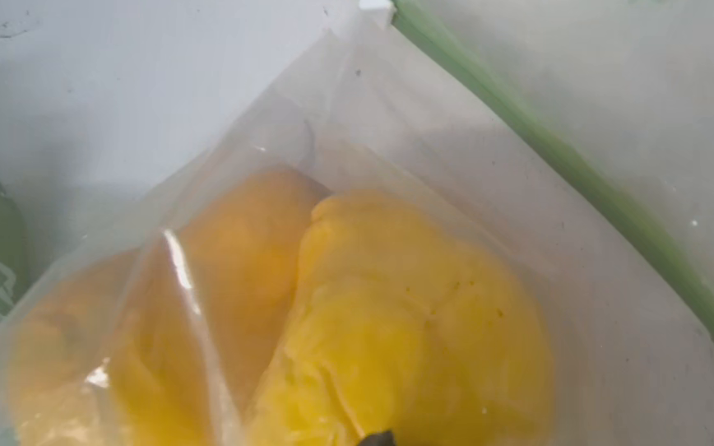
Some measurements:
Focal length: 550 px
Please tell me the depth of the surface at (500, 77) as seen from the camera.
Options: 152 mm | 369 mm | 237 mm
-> 152 mm
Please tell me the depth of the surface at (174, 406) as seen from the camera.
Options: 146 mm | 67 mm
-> 146 mm
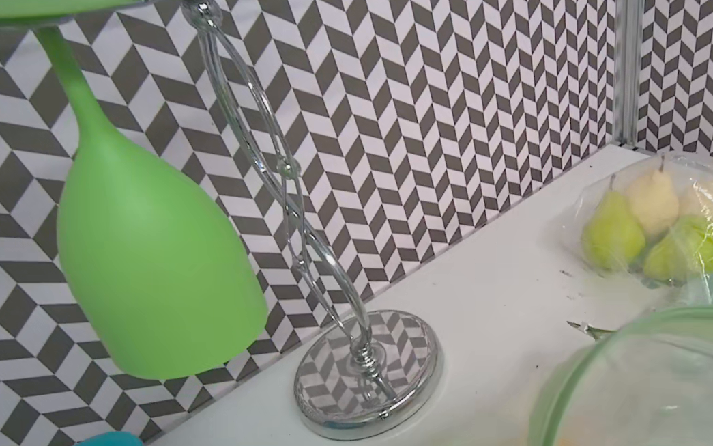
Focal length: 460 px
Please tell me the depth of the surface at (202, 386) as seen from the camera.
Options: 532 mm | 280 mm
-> 532 mm
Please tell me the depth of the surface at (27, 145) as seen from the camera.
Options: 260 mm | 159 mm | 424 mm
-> 424 mm
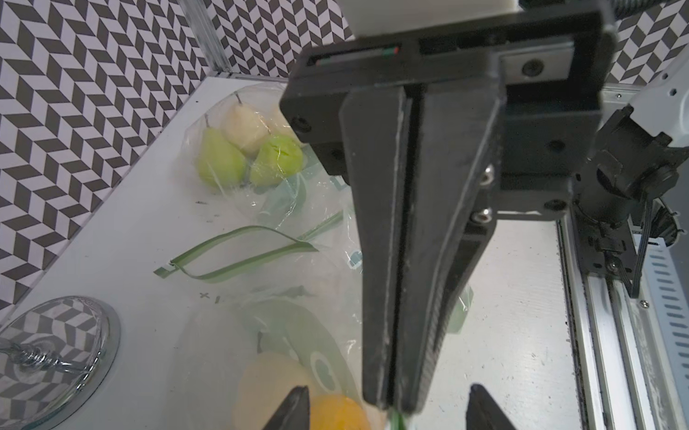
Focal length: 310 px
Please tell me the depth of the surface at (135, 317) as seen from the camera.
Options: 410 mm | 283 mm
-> 410 mm
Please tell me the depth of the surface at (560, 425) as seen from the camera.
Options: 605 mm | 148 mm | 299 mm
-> 299 mm
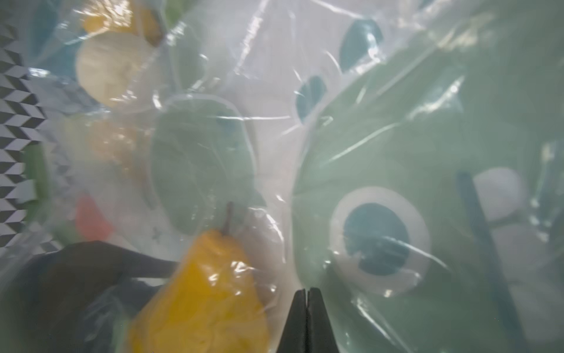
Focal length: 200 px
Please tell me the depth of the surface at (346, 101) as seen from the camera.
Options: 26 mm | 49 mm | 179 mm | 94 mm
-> 94 mm
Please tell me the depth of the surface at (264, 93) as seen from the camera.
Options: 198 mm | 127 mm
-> 127 mm
